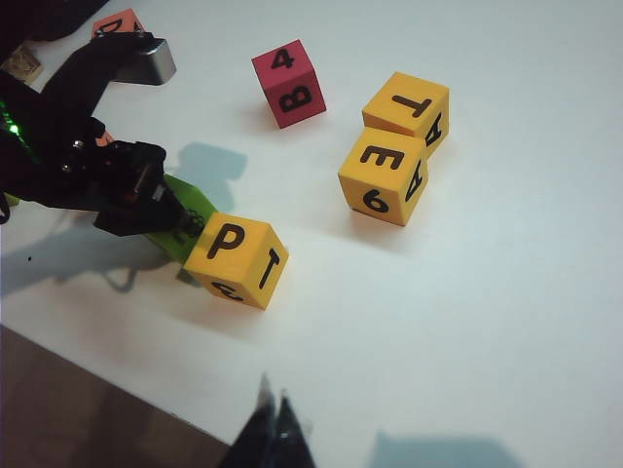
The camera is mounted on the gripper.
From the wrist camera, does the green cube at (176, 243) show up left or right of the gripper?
Should be left.
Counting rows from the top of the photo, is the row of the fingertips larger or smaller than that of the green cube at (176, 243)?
The row number is larger for the fingertips.
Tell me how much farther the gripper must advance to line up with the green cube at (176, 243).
0.221 m more.
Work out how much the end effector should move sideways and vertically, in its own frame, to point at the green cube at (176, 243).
Go 0.103 m to the left and 0.103 m down.
